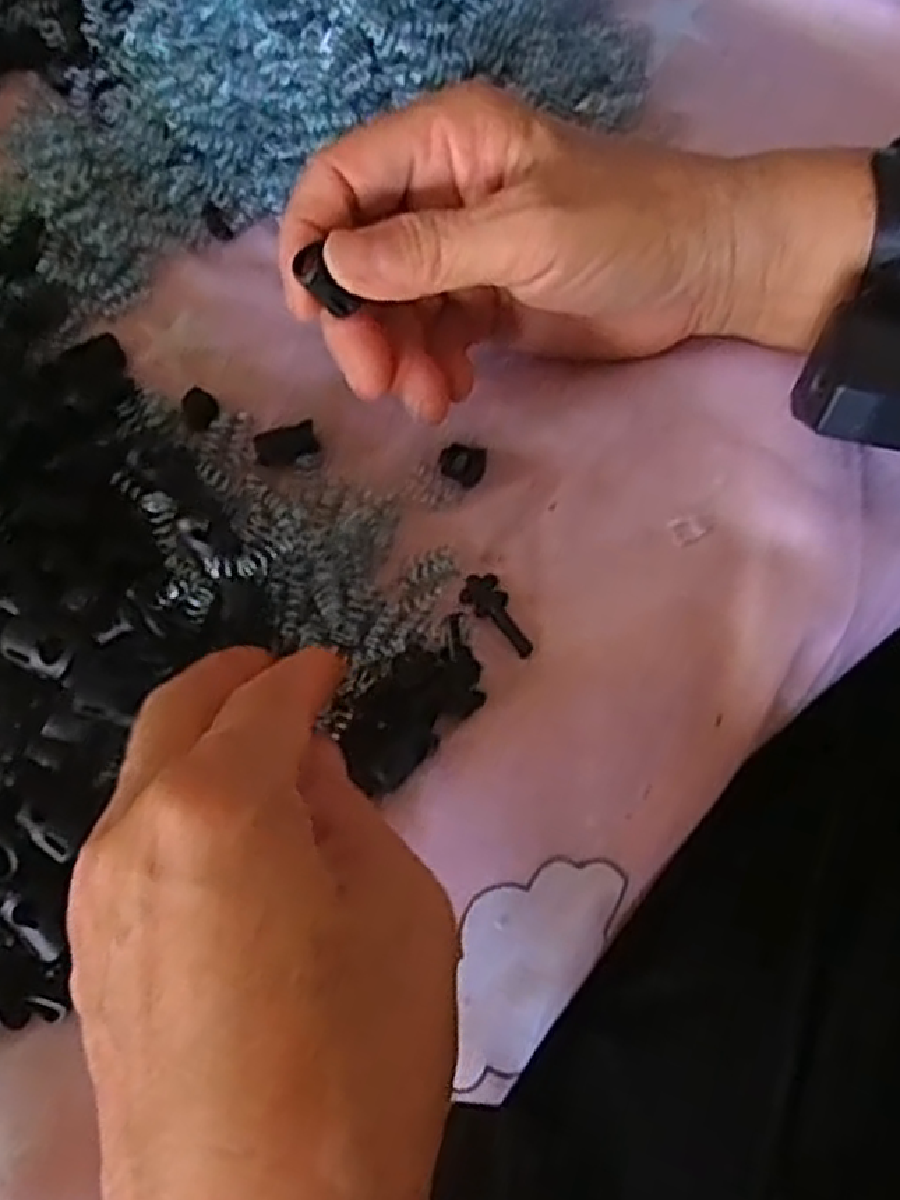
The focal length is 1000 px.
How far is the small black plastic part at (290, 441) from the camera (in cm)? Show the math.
Edges: (255, 454), (318, 437)
True size ≈ 2.1 cm
Size in the image = √((318 - 255)² + (454 - 437)²) = 65 px
Distance = focal length · true size / size in the image = 1000 · 2.1 / 65 = 32.3 cm
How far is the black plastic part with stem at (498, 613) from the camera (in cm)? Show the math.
Edges: (463, 584), (534, 649)
True size ≈ 2.9 cm
Size in the image = √((534 - 463)² + (649 - 584)²) = 96 px
Distance = focal length · true size / size in the image = 1000 · 2.9 / 96 = 30.2 cm
